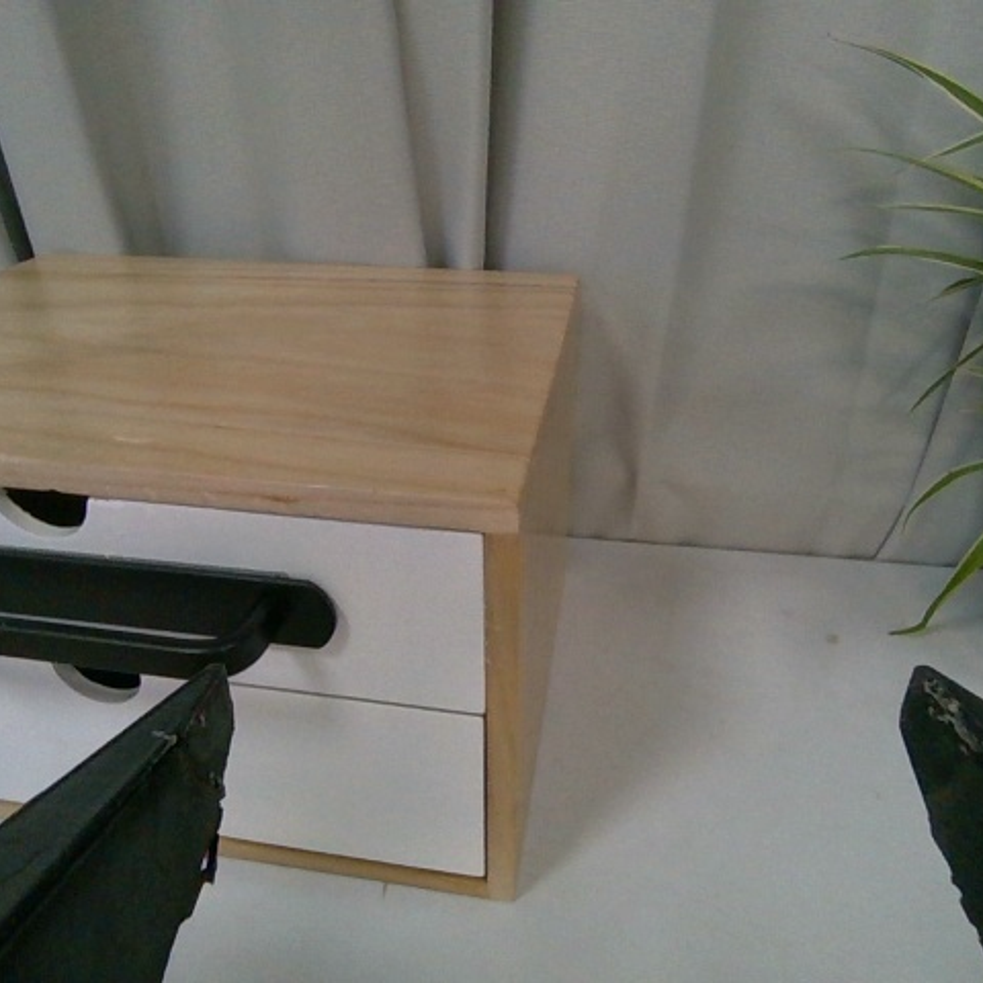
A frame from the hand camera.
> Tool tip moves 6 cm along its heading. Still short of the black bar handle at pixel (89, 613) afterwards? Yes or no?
yes
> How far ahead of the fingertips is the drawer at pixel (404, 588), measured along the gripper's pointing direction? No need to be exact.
6 in or so.
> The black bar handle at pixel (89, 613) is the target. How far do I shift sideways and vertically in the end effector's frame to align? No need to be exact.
You'd move 6 in left and 4 in down.
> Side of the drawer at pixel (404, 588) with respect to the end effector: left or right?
From what I can see, left.
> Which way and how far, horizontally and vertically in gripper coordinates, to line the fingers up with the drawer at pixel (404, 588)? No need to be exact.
It's 1 in left and 4 in down.
